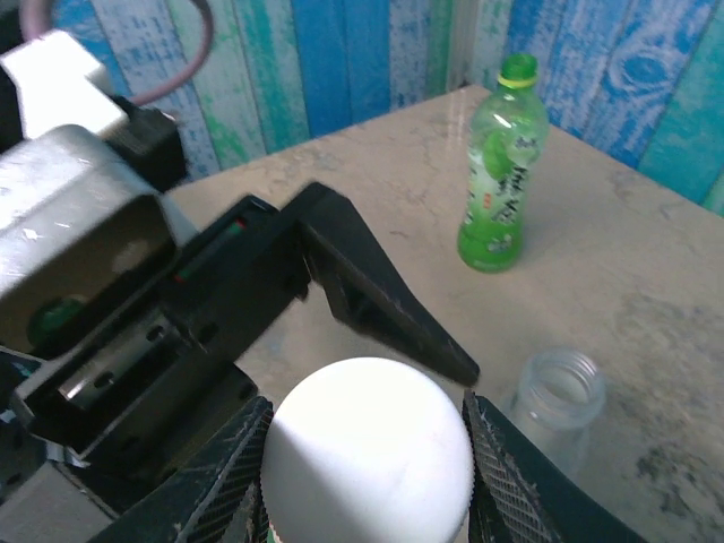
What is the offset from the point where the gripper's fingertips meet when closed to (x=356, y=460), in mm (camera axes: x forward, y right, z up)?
(-17, -2, -1)

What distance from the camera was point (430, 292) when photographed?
0.473 m

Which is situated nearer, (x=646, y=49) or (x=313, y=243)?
(x=313, y=243)

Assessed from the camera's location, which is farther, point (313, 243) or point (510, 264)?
point (510, 264)

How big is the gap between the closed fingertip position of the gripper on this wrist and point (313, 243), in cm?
7.7

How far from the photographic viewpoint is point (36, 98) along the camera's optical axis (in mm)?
95

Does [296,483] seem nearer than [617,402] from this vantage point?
Yes

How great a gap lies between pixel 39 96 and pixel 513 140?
341 mm

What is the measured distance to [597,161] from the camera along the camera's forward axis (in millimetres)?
614

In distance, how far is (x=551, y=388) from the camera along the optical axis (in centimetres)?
23.0

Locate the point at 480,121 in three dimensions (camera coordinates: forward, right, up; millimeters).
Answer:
(377, 101, 126)

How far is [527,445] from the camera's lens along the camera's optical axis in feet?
0.229

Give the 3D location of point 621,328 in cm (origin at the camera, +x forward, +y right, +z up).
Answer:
(42.6, 25.1, -5.8)

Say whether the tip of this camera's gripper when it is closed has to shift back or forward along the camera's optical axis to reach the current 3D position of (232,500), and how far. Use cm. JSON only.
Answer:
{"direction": "back", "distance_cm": 2.5}

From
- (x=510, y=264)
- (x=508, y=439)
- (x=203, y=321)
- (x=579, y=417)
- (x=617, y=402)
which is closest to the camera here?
(x=508, y=439)

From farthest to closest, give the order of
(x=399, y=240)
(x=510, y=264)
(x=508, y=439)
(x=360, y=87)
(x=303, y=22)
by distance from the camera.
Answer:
(x=360, y=87) > (x=303, y=22) > (x=399, y=240) > (x=510, y=264) > (x=508, y=439)

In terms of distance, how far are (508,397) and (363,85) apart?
582 millimetres

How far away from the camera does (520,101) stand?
35.6 centimetres

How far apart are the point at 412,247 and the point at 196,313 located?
1.313ft

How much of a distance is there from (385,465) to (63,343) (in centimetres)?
8.1

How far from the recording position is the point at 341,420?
8.2cm

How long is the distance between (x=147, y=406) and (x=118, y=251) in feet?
0.239

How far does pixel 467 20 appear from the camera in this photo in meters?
0.757

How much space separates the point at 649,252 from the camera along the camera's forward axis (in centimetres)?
49.1

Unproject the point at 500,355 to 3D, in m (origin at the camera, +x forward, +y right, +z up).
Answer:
(0.415, 0.130, -0.081)

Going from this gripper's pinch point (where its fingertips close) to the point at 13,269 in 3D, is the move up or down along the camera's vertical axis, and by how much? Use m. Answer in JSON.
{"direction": "up", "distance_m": 0.032}

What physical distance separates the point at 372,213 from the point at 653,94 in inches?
15.20
